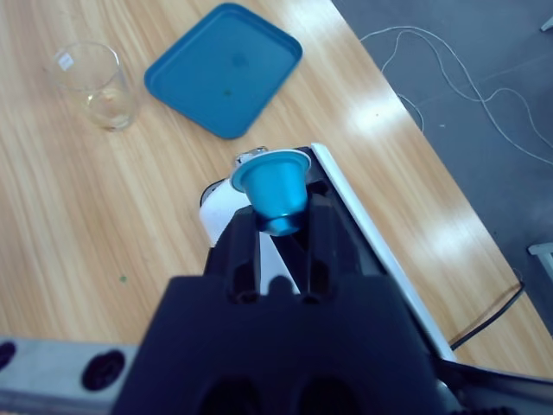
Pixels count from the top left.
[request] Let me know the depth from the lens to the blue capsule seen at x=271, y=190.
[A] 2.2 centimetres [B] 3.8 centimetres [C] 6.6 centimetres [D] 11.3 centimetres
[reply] D
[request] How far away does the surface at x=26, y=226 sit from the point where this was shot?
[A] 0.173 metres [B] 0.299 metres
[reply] B
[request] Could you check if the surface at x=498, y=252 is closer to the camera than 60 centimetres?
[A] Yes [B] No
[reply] A
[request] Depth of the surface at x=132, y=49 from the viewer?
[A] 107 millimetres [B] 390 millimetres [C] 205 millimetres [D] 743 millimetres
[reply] B
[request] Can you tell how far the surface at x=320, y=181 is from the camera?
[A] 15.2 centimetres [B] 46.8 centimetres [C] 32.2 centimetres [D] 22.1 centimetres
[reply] A
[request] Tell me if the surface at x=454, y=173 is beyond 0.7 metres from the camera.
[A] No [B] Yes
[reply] B
